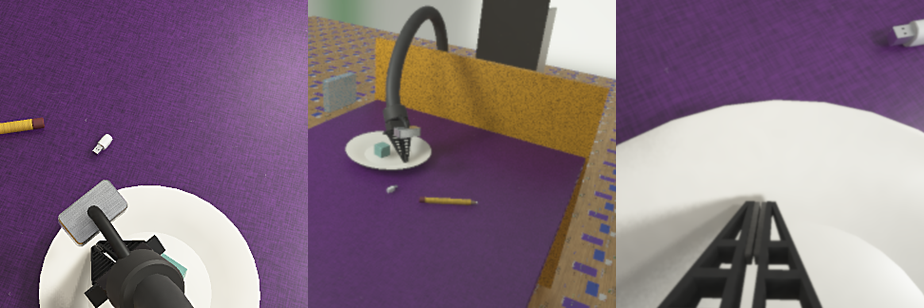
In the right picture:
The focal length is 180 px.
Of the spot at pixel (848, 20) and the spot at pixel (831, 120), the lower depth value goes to the spot at pixel (831, 120).
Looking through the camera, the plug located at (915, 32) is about 10.5 cm away.
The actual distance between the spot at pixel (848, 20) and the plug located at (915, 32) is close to 4.1 cm.
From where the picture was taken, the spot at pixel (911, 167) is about 7.9 cm away.
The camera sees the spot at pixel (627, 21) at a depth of 11.6 cm.
